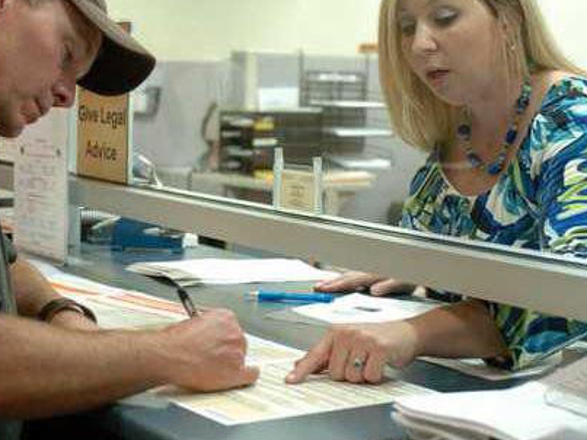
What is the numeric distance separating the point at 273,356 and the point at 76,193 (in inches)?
36.9

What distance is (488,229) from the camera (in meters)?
1.60

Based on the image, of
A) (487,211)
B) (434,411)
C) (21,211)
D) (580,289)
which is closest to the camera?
(434,411)

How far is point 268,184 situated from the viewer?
229 cm

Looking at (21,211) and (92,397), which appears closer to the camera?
(92,397)

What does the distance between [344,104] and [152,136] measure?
2.95ft

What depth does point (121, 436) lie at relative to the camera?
1.17 metres

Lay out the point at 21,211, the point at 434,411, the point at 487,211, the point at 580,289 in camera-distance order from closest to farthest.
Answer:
1. the point at 434,411
2. the point at 580,289
3. the point at 487,211
4. the point at 21,211

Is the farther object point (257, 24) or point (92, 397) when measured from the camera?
point (257, 24)

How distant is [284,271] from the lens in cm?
214

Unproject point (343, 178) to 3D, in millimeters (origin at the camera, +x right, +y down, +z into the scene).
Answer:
(180, -152, 4051)

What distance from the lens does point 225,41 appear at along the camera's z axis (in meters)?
7.34

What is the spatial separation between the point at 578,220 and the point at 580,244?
4 cm

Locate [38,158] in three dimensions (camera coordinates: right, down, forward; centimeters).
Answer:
(-51, -12, 217)

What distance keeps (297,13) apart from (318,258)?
5.68m

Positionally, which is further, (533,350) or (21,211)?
(21,211)

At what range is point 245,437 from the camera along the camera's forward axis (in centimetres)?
110

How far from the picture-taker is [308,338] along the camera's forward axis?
1.58 m

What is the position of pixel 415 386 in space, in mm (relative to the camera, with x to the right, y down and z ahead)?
(147, 200, 1344)

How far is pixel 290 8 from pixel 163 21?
2.70 ft

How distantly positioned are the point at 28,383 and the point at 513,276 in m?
0.60

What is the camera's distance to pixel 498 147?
5.46 ft

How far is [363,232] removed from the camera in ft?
5.28
